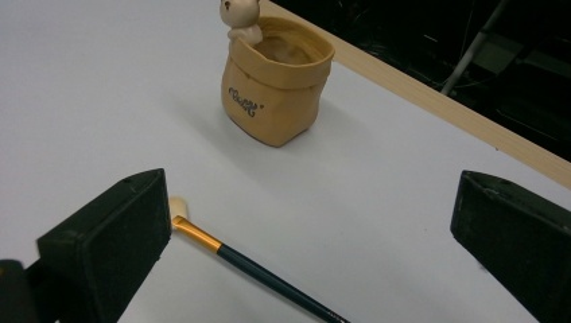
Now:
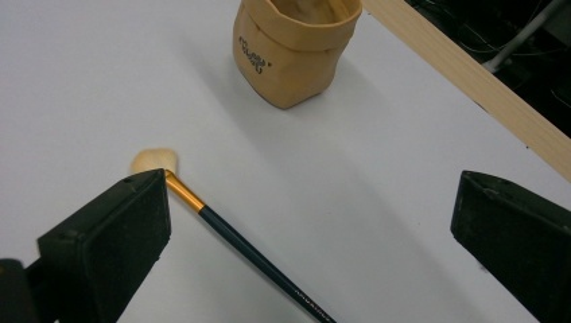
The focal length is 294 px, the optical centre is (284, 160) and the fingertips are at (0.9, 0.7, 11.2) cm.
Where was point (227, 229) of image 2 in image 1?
[248, 263]
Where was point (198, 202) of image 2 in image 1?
[215, 241]
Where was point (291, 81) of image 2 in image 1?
[283, 119]
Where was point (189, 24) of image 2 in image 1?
[177, 87]
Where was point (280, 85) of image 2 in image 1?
[273, 124]
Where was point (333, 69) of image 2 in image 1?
[317, 104]
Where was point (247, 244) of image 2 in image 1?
[270, 274]
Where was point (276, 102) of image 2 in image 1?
[270, 141]
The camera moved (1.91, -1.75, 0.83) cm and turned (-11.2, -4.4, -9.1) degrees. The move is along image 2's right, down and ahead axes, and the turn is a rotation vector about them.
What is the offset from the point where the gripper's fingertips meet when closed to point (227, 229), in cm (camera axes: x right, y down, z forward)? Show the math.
Same point in image 1: (248, 263)
Lens distortion: small
Without the rotation = (248, 263) rotated by (11.2, 4.4, 9.1) degrees = (261, 197)
Shift in x = 261 - 227 = 34 px
Pixels from centre = 261 - 284 = -23 px
Depth = (focal length * move right - pixels from centre * move ahead) / shift = (294 * 1.91 - (-23) * 0.83) / 34 = (561.54 - (-19.09)) / 34 = 580.63 / 34 = 17.1 cm
Right of the camera = (x - centre x) * depth / focal length = (227 - 284) * 17.1 / 294 = -3.3 cm
Down from the camera = (y - centre y) * depth / focal length = (229 - 160) * 17.1 / 294 = 4.0 cm
From the fingertips = (right, down, depth) - fingertips = (-3.3, 4.0, 17.1) - (0.9, 0.7, 11.2) = (-4.2, 3.3, 5.9) cm
Is that point where the fingertips would close? no
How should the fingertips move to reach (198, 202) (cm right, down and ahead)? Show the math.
Same point in image 1: (215, 241)
Lens distortion: small
Without the rotation = (215, 241) rotated by (11.2, 4.4, 9.1) degrees = (233, 172)
Shift in x = 233 - 198 = 35 px
Pixels from centre = 233 - 284 = -51 px
Depth = (focal length * move right - pixels from centre * move ahead) / shift = (294 * 1.91 - (-51) * 0.83) / 35 = (561.54 - (-42.33)) / 35 = 603.87 / 35 = 17.3 cm
Right of the camera = (x - centre x) * depth / focal length = (198 - 284) * 17.3 / 294 = -5.1 cm
Down from the camera = (y - centre y) * depth / focal length = (202 - 160) * 17.3 / 294 = 2.5 cm
From the fingertips = (right, down, depth) - fingertips = (-5.1, 2.5, 17.3) - (0.9, 0.7, 11.2) = (-6.0, 1.8, 6.1) cm
Is that point where the fingertips would close? no
